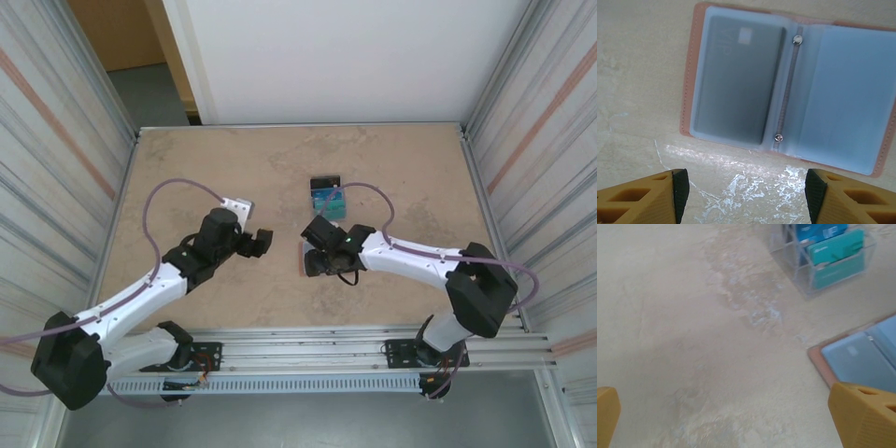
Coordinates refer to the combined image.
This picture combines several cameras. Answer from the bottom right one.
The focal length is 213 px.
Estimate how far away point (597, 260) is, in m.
0.30
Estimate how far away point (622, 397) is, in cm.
22.1
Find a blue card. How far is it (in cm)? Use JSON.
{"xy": [822, 224], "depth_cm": 27.9}
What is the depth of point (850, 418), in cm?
7.9
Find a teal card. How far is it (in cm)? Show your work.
Position in the image: (836, 245)
Opposite edges: (833, 237), (841, 259)
Size in the image = sqrt((841 - 833)**2 + (259 - 237)**2) = 23 px
Real size ~ 3.2 cm
Distance = focal length * real size / size in the image = 213 * 3.2 / 23 = 29.6 cm
